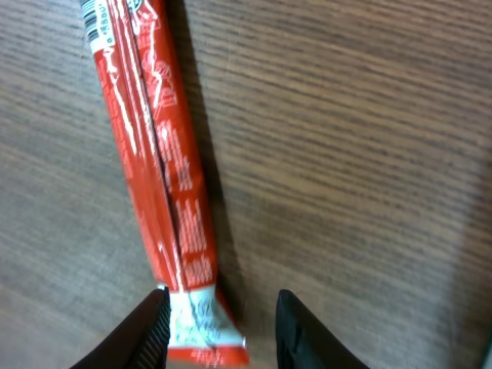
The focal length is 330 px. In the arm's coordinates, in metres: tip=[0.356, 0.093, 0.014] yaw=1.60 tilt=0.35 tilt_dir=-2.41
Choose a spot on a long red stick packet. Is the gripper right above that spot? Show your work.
Long red stick packet: pixel (128, 34)
Where the gripper would land: (238, 270)
Error right in the picture ≈ -0.033 m
Error up in the picture ≈ 0.078 m
Picture right, in the arm's axes = (cos(yaw), sin(yaw)) = (cos(1.60), sin(1.60)) = (-0.029, 1.000)
Picture up, in the arm's axes = (-sin(yaw), cos(yaw)) = (-1.000, -0.029)
Move = error right × picture right + error up × picture up = -0.033 × (-0.029, 1.000) + 0.078 × (-1.000, -0.029) = (-0.077, -0.035) m
Target = tip + move = (0.356, 0.093) + (-0.077, -0.035) = (0.279, 0.058) m
Distance to move = √((-0.077)² + (-0.035)²) = 0.085 m
Lined up (within 0.02 m)? 0.085 ≥ 0.02, so no
